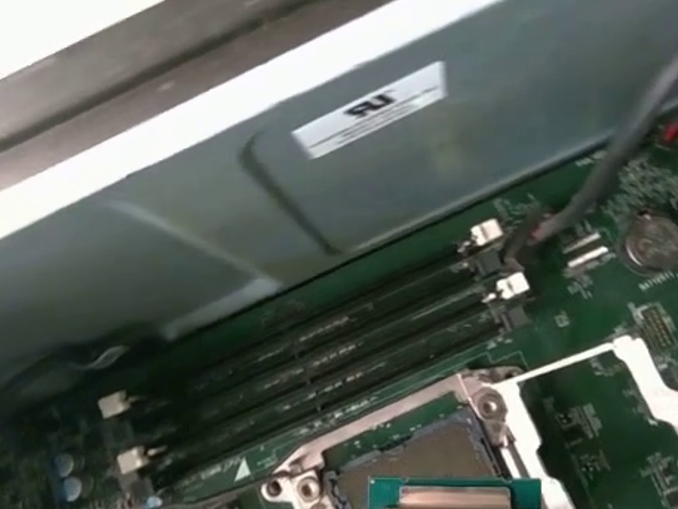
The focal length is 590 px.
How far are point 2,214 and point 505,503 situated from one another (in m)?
0.119

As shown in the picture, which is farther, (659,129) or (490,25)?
(659,129)

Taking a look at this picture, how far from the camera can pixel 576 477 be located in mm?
194

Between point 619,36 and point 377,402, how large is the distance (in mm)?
139

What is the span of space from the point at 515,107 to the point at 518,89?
10 mm

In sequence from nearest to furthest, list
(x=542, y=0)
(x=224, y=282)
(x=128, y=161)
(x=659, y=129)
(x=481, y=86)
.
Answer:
(x=128, y=161) < (x=542, y=0) < (x=481, y=86) < (x=224, y=282) < (x=659, y=129)

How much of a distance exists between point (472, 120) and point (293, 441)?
131 mm

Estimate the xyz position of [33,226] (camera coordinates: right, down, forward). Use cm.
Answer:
(-3.9, -0.3, 7.8)

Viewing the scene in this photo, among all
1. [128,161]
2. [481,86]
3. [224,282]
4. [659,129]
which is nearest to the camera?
[128,161]

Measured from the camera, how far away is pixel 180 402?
8.61 inches

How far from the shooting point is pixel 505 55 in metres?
0.114

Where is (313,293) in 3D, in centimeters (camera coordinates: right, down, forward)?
(-0.9, 1.5, 22.0)

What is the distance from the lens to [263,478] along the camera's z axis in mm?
202

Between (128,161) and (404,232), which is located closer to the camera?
(128,161)

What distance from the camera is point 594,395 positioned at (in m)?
0.198

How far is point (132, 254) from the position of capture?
0.458 feet

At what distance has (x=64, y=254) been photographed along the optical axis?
126 millimetres

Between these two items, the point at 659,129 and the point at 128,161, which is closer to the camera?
the point at 128,161

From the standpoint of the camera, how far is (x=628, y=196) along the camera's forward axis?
0.208 metres

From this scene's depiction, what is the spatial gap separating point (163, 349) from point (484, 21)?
17.3 centimetres

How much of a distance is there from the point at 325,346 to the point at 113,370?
3.18 inches

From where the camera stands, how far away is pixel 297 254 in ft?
0.615

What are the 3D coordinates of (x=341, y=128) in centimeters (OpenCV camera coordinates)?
(0.1, -2.4, 11.6)
